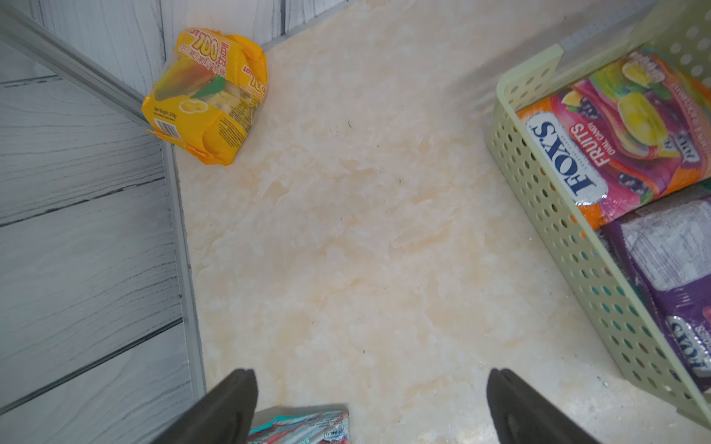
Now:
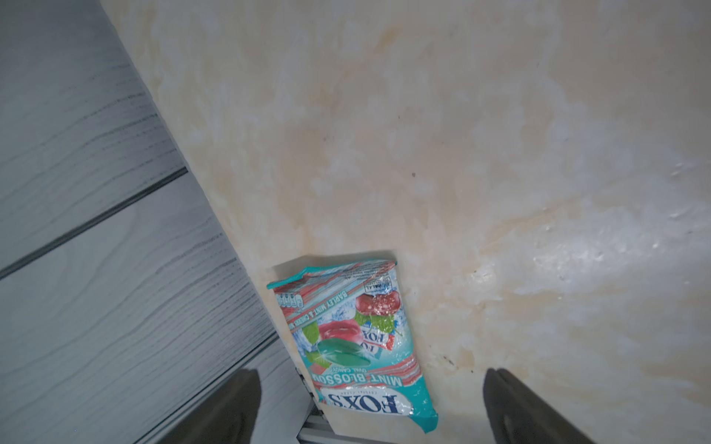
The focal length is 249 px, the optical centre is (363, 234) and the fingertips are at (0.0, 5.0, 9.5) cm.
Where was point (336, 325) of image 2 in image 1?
out of view
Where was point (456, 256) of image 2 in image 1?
[387, 410]
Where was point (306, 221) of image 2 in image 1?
[285, 377]
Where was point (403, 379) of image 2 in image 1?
out of view
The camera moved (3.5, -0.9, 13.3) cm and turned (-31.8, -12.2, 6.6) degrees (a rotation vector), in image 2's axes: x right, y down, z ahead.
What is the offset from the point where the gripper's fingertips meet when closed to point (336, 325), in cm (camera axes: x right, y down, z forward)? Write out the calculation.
Same point in image 1: out of view, so can't triangulate
Depth by eye ≈ 21.2 cm
Right of the camera ≈ -2.4 cm
Down from the camera ≈ 7.2 cm
From the fingertips = (right, down, depth) - fingertips = (-2.4, 7.2, 21.2) - (0.0, 5.0, 9.5) = (-2.4, 2.2, 11.7) cm
Between the fingers? no
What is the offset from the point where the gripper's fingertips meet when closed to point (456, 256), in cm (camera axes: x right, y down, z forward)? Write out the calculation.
Same point in image 1: (387, 410)
Lens distortion: small
With the camera's turn undone = (387, 410) rotated by (31.8, 12.2, -6.6) degrees = (444, 246)
Parallax in x = 444 - 456 = -12 px
Pixels from centre = 444 - 363 = 81 px
Depth = (focal length · move right - pixels from centre · move ahead) / parallax = (249 · 3.5 - 81 · 13.3) / (-12) = (871.5 - 1077.3) / (-12) = -205.8 / (-12) = 17.2 cm
Right of the camera = (x - centre x) · depth / focal length = (456 - 363) · 17.2 / 249 = 6.4 cm
Down from the camera = (y - centre y) · depth / focal length = (256 - 234) · 17.2 / 249 = 1.5 cm
From the fingertips = (right, down, depth) - fingertips = (6.4, 1.5, 17.2) - (0.0, 5.0, 9.5) = (6.4, -3.5, 7.7) cm
Between the fingers? no
